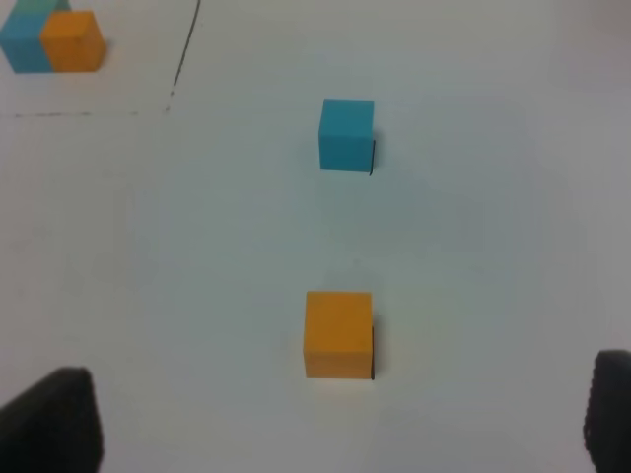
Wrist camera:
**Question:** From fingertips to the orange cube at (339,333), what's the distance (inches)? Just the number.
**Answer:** 9.5

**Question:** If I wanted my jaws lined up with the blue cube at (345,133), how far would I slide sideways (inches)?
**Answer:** 1.2 right

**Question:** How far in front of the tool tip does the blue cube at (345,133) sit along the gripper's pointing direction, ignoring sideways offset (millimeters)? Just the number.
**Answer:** 359

